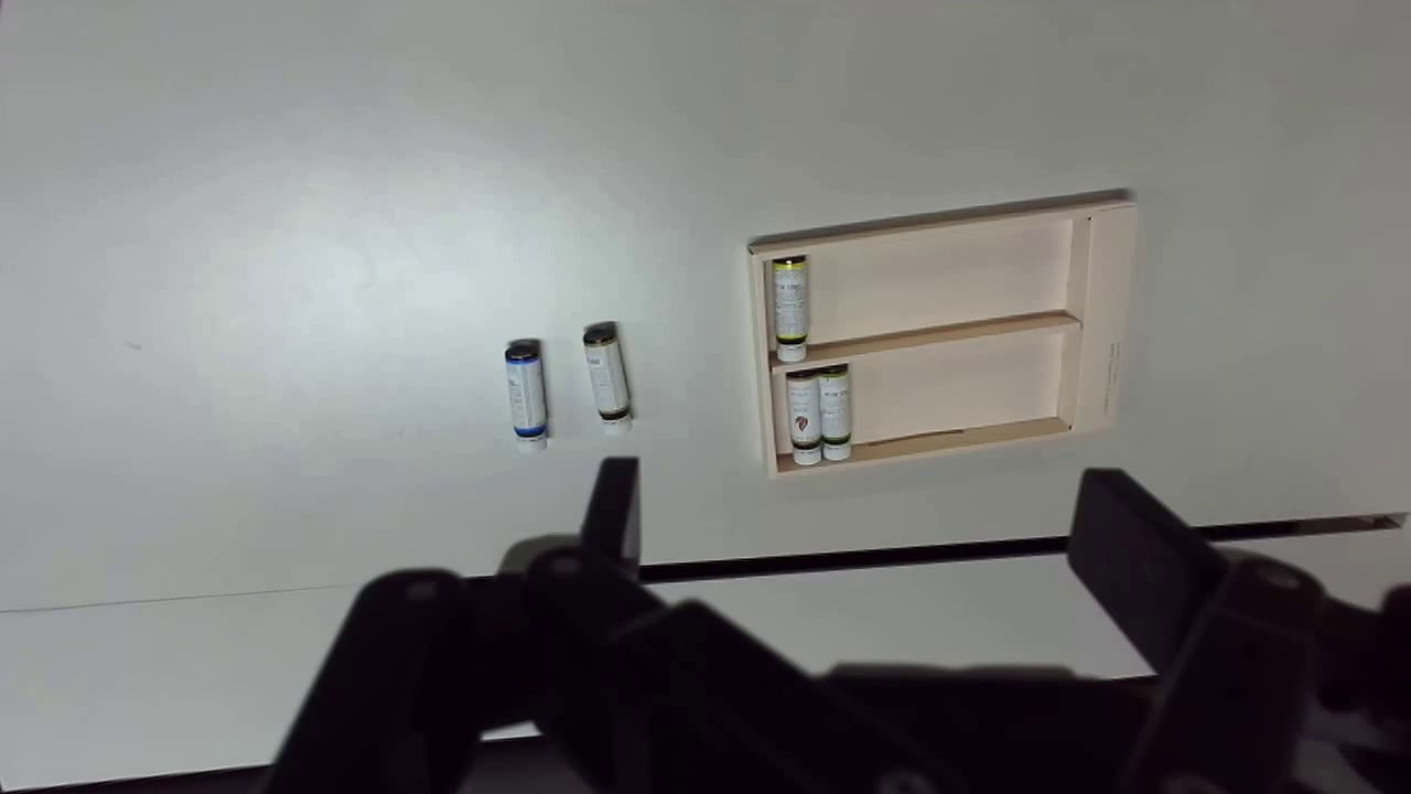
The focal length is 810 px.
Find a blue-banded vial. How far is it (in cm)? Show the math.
Position in the image: (527, 392)
Opposite edges: (522, 340), (531, 440)
Size in the image = sqrt((531 - 522)**2 + (440 - 340)**2) = 100 px
Physical size ~ 7.4 cm
Distance = focal length * physical size / size in the image = 810 * 7.4 / 100 = 59.9 cm
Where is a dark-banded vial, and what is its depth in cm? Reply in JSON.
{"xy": [607, 374], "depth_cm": 58.3}
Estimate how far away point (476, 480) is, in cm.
62.2
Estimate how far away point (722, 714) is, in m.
0.081
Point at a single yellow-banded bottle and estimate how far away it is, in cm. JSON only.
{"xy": [793, 301], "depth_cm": 58.5}
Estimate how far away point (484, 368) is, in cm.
58.8
